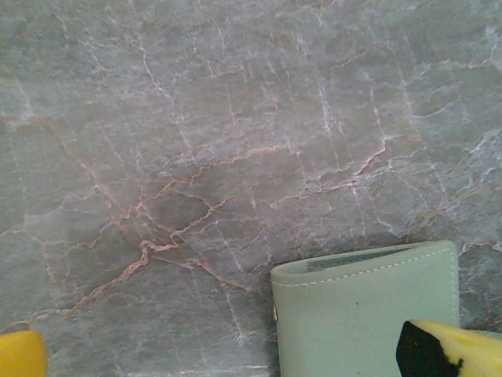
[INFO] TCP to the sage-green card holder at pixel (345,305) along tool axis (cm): 3
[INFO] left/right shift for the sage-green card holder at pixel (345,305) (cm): right by 5
